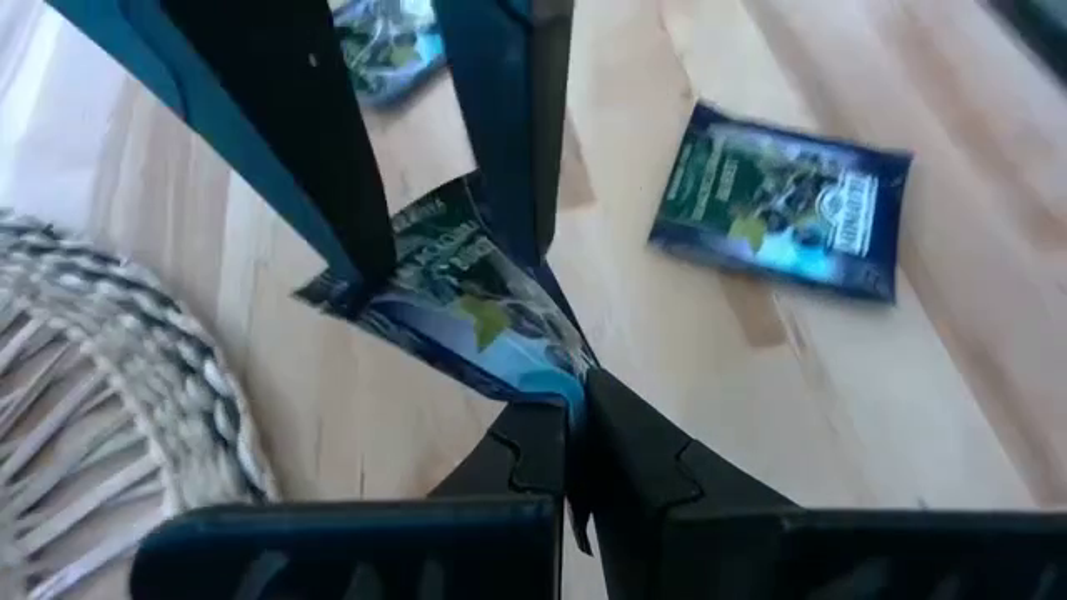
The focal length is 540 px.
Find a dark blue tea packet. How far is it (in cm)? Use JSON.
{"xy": [784, 199], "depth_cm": 17.6}
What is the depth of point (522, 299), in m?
0.103
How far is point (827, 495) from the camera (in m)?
0.139
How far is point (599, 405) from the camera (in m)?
0.088
